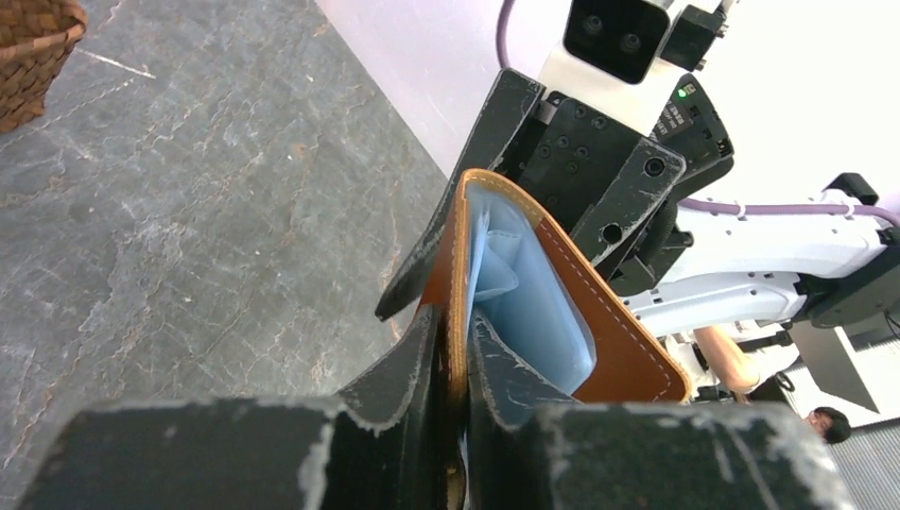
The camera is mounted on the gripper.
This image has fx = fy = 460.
> Along the line the hand is pointing, how far ahead of the fingertips does the woven basket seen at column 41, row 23 lie? Reply in plain English.
For the fingertips to be even with the woven basket, the arm must advance 16.9 cm.
> Is the woven basket on the left or right of the gripper as seen in the photo? Reply in plain English.
The lateral correction needed for the woven basket is to the left.
